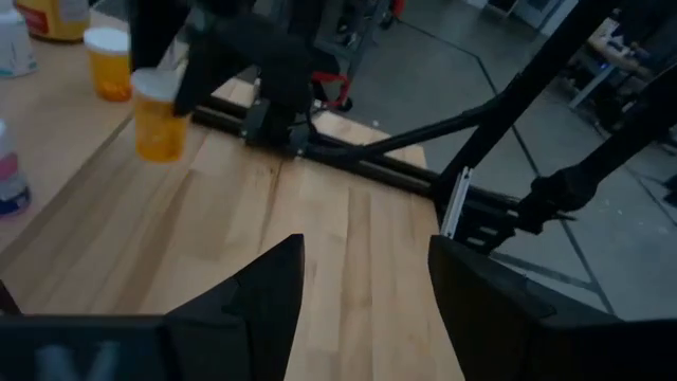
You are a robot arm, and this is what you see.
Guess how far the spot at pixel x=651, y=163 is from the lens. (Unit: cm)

About 464.0 centimetres from the camera.

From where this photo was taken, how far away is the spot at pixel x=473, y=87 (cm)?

It's roughly 409.1 centimetres from the lens.

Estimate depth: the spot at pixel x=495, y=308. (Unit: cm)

Roughly 7.0 centimetres.

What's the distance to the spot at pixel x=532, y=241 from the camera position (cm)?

Maybe 238.1 centimetres.

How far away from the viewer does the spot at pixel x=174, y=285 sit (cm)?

About 42.7 centimetres from the camera.

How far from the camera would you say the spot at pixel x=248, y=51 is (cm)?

It's 20.9 centimetres away.

